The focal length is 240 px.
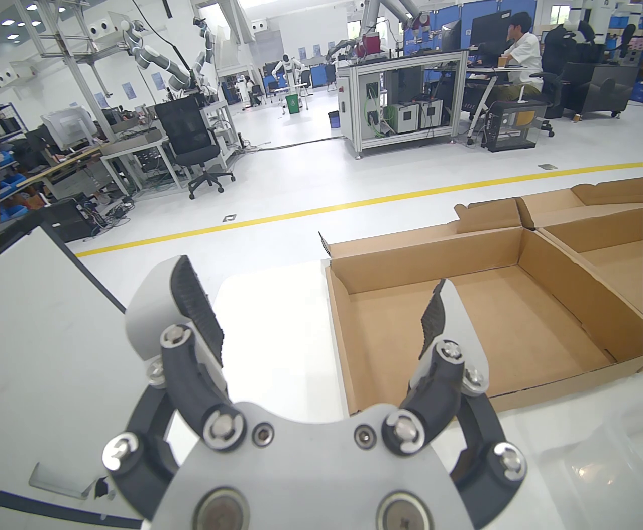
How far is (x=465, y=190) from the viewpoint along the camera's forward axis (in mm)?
2010

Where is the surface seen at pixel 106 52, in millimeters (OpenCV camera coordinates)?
(-2965, -3095, 3057)

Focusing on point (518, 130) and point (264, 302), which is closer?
point (264, 302)

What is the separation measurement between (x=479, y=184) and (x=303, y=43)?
497.7 centimetres

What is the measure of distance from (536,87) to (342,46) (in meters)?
2.656

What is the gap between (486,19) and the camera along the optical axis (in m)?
2.190

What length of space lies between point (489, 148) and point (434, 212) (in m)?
1.545

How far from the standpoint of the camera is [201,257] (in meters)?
1.964

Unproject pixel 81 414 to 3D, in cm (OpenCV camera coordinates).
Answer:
(-38.5, 24.3, 36.5)

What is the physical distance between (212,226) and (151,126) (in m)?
2.222

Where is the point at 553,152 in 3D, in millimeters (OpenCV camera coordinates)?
(2495, -1200, 2285)

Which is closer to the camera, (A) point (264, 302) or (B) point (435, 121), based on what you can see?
(A) point (264, 302)

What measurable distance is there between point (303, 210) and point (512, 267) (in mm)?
2001

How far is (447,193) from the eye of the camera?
6.650 feet

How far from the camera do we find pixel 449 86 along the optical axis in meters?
2.797

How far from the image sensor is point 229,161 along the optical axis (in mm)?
3803

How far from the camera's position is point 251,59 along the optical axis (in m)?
4.891

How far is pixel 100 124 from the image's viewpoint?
3.330m

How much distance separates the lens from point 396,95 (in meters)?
2.970

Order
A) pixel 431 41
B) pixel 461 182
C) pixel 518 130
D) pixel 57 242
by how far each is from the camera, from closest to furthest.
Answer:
pixel 57 242, pixel 461 182, pixel 518 130, pixel 431 41

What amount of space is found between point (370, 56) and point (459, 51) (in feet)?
3.107

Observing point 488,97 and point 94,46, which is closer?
point 488,97

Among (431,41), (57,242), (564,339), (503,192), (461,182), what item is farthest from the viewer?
(431,41)
